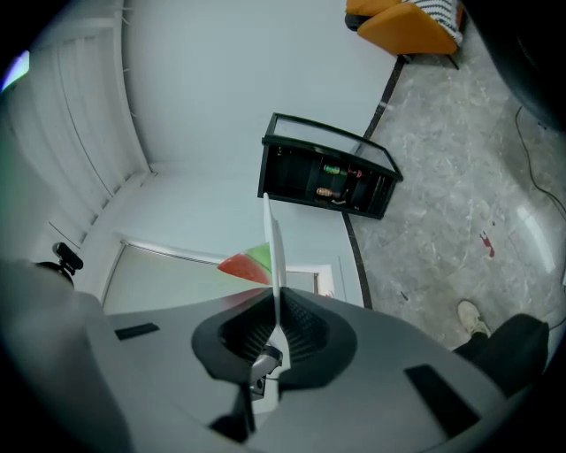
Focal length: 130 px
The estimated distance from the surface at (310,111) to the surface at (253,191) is 1.02 m.
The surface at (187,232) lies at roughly 1.07 m from the camera.
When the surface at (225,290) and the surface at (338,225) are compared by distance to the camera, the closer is the surface at (225,290).
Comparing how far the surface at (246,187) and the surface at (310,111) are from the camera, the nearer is the surface at (310,111).
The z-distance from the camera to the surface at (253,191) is 1.49 m.
